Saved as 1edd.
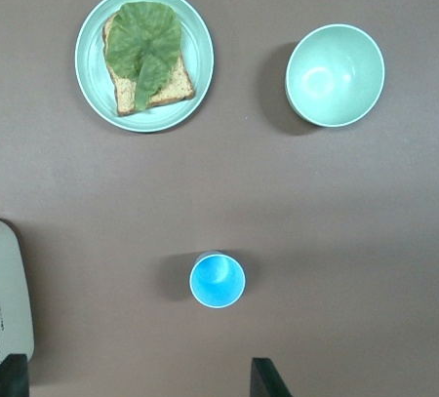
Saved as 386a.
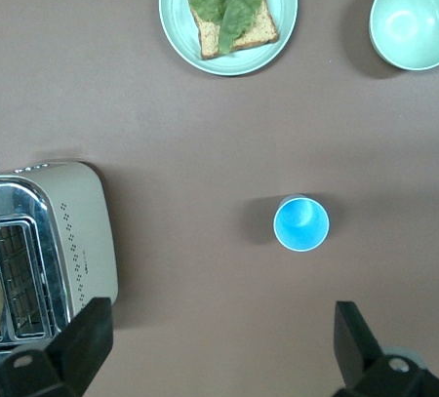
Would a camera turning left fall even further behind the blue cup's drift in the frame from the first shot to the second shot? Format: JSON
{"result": "yes"}
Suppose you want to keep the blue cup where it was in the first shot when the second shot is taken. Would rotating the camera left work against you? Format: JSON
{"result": "yes"}
